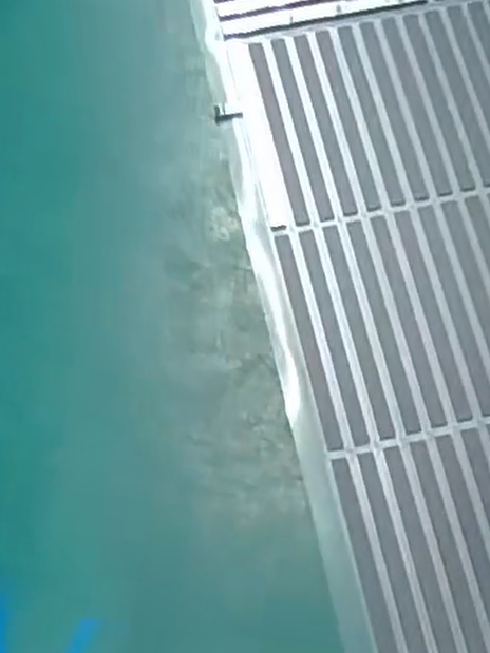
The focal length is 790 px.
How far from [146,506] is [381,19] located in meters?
0.156

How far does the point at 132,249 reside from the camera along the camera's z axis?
21.6 cm

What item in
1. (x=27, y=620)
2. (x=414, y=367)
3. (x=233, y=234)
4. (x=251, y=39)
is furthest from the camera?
(x=251, y=39)

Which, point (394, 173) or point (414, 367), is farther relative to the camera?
point (394, 173)

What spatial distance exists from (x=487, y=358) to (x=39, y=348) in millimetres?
112

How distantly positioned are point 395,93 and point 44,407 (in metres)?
0.130

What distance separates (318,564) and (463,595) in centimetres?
3.5

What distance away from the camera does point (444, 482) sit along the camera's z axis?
0.601ft

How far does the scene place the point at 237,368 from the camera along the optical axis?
20.0 cm

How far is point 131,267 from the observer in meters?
0.214

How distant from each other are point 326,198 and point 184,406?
0.069 m

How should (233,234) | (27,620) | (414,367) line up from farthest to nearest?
(233,234) → (414,367) → (27,620)

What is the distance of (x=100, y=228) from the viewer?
0.722ft

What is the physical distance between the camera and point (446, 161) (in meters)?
0.221

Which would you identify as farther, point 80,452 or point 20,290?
point 20,290

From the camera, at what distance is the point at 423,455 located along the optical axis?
0.186 meters

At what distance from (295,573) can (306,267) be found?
0.080 meters

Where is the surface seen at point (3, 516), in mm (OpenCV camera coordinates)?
(-55, 44, 183)

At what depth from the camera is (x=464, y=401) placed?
7.51 inches

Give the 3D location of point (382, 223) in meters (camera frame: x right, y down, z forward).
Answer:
(0.037, -0.027, 0.215)

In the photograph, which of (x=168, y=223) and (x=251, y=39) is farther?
(x=251, y=39)

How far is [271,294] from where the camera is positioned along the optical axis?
208 millimetres

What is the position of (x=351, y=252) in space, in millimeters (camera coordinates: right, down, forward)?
(28, -19, 212)
